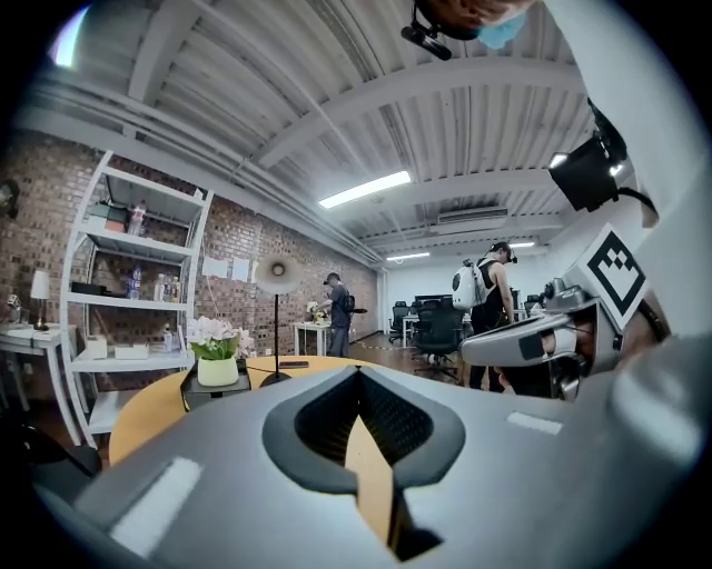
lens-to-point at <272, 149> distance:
4.6 feet
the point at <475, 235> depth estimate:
12.1 feet
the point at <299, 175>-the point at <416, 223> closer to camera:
the point at <299, 175>
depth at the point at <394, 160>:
6.2 feet
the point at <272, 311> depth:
7.2 feet
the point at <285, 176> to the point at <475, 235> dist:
14.7 feet
